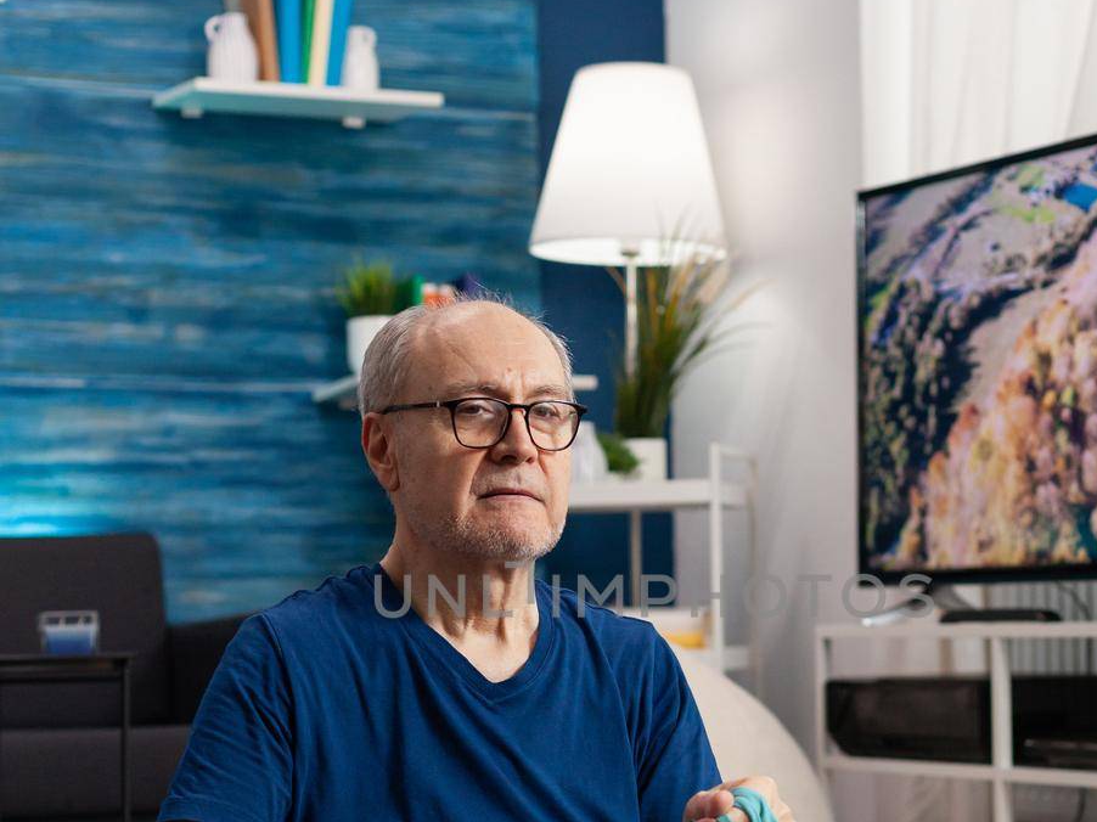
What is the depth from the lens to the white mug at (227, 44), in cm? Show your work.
Edges: (232, 12), (232, 86)
Actual size across the line of sight ≈ 16.3 cm
Size in the image = 86 - 12 = 74 px
Focal length ≈ 2270 px
Depth = focal length * actual size / size in the image = 2270 * 16.3 / 74 = 500.0 cm
